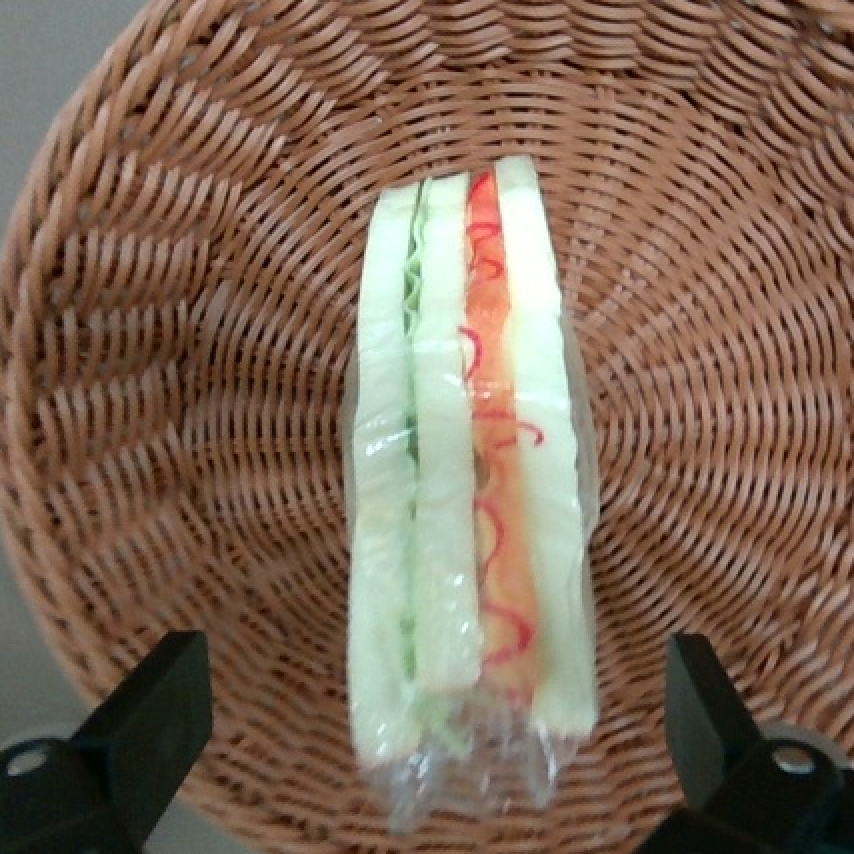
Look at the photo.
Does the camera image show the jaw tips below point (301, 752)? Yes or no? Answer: No
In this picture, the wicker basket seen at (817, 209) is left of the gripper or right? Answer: Right
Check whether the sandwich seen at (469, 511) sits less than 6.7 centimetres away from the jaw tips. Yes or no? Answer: Yes
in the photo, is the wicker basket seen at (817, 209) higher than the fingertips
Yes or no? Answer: Yes
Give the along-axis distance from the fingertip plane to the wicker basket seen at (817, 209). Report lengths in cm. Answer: Roughly 9.1 centimetres
